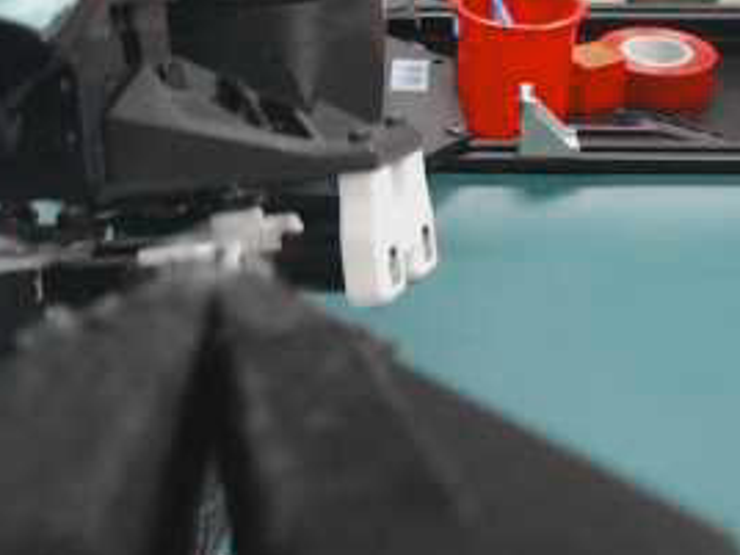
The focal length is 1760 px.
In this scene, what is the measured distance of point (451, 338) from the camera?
2.267ft

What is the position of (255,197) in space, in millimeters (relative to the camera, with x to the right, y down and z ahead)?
(-27, -19, 418)

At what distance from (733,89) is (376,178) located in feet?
1.772

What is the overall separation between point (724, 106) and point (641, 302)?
21.9 centimetres

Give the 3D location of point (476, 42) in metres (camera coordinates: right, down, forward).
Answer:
(0.051, -0.114, 0.861)

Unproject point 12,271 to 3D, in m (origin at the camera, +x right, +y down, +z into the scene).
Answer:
(-0.082, -0.001, 0.398)

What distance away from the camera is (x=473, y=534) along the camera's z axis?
6.7 cm

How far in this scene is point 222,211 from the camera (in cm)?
41.5

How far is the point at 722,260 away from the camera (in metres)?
0.753

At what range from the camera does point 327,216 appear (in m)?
0.424

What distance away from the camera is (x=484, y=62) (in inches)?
33.89

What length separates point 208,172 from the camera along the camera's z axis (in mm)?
394

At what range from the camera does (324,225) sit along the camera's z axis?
1.395 ft

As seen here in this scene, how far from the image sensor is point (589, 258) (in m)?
0.749
